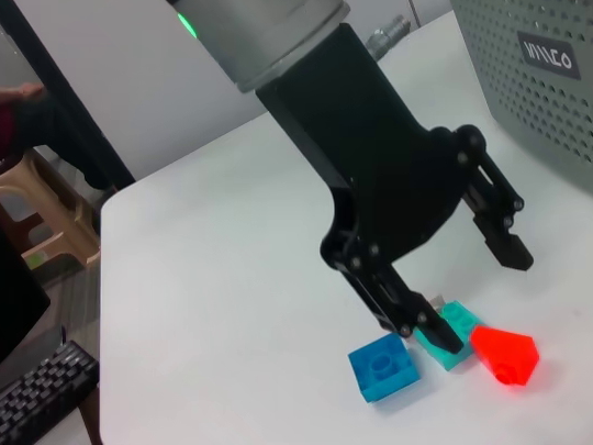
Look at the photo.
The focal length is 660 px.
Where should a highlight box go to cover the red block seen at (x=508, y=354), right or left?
Right
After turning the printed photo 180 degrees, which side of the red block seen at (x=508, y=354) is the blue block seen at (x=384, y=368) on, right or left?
Right
